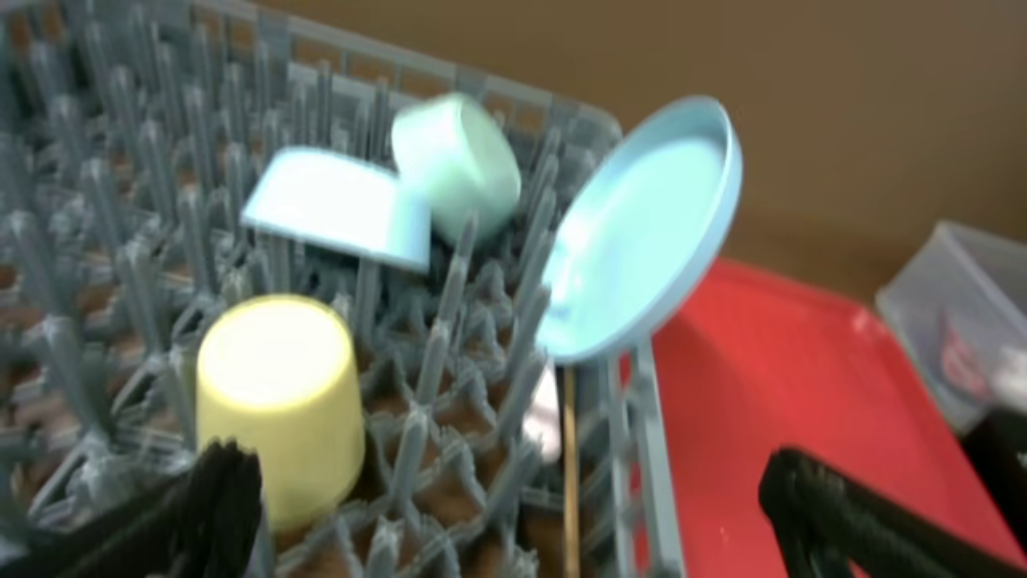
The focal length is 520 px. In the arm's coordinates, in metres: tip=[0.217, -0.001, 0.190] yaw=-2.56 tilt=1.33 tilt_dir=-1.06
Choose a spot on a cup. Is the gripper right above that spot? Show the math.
Cup: at (281, 394)
Spot straight below the gripper: below the picture
Error right in the picture ≈ -0.066 m
Error up in the picture ≈ 0.069 m
Picture right, in the arm's axes = (cos(yaw), sin(yaw)) = (cos(-2.56), sin(-2.56)) = (-0.836, -0.549)
Picture up, in the arm's axes = (-sin(yaw), cos(yaw)) = (0.549, -0.836)
Move = error right × picture right + error up × picture up = -0.066 × (-0.836, -0.549) + 0.069 × (0.549, -0.836) = (0.093, -0.021) m
New position = tip + move = (0.217, -0.001) + (0.093, -0.021) = (0.310, -0.022) m
Distance to move = √(0.093² + (-0.021)²) = 0.095 m
Lined up (within 0.02 m)? 0.095 ≥ 0.02, so no
